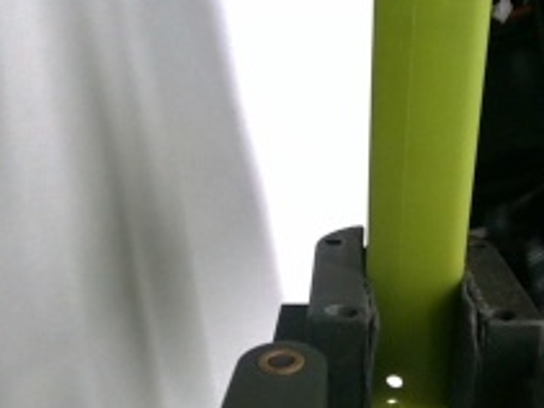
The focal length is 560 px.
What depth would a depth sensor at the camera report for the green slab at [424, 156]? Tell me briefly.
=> About 7.5 centimetres from the camera.
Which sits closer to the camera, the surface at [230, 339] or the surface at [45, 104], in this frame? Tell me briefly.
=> The surface at [45, 104] is closer.
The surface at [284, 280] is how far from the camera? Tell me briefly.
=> 21.3 centimetres.
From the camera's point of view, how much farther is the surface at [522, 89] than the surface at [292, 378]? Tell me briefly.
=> Close to 140.4 centimetres.
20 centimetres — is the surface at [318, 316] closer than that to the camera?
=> Yes
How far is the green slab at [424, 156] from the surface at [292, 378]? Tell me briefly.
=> Around 3.4 centimetres, point to point.
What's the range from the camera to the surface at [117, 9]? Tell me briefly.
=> It's about 16.9 centimetres away.
